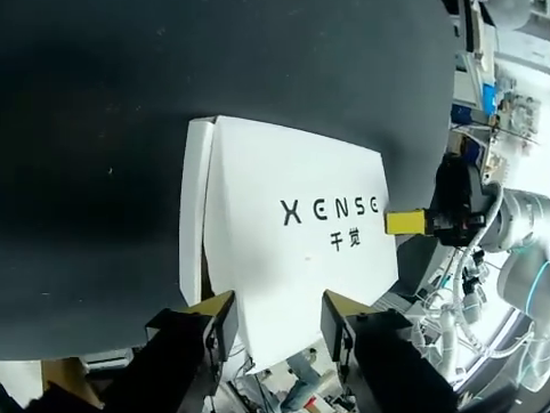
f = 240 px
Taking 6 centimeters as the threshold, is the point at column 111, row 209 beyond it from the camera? yep
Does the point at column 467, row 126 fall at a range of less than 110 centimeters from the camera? nope
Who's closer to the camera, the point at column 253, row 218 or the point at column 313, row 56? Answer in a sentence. Between the point at column 253, row 218 and the point at column 313, row 56, the one more in the foreground is the point at column 253, row 218.
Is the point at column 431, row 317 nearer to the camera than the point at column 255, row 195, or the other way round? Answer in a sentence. Looking at the point at column 255, row 195 and the point at column 431, row 317, the camera sits closer to the point at column 255, row 195.
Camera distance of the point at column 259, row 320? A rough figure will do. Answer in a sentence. The point at column 259, row 320 is at a depth of 12 centimeters.
